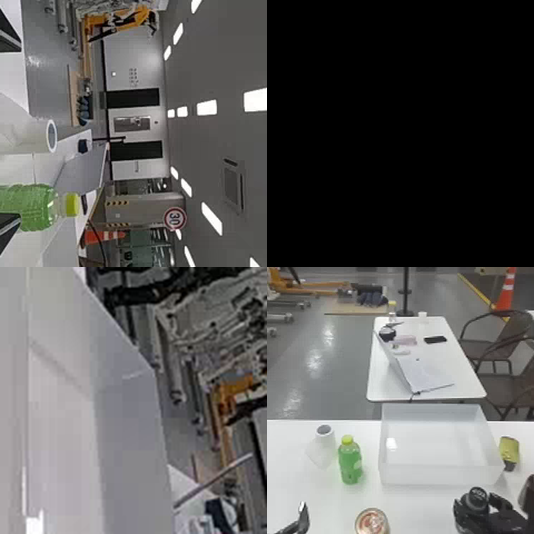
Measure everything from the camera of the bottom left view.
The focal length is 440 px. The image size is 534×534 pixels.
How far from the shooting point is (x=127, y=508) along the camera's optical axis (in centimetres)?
49.0

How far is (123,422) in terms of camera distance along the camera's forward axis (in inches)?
20.94

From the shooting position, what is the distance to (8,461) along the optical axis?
234 millimetres

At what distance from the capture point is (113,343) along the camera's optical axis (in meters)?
0.484

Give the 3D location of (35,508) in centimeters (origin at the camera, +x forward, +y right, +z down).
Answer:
(38.1, -8.7, 9.6)

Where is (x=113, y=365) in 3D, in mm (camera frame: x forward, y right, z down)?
(521, -25, -40)

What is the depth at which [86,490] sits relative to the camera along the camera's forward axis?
0.482m

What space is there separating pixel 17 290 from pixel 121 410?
0.881 ft

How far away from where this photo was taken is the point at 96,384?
54.9 centimetres

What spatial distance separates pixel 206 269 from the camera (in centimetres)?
308.7

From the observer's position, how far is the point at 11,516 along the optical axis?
0.220 m

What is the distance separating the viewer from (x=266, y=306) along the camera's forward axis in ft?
12.505

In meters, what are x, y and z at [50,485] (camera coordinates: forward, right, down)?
(0.412, -0.080, 0.082)
